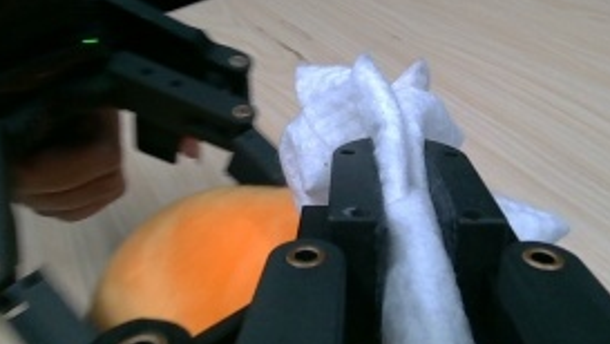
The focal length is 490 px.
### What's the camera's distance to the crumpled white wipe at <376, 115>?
10.8 cm

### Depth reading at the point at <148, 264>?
11.6 cm

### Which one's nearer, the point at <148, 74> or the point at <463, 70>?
the point at <148, 74>

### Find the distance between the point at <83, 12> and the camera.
16.3 cm

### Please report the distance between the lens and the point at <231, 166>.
17.0 cm

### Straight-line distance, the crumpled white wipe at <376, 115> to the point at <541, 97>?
26.5 cm

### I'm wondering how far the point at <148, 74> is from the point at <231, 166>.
4.1 cm

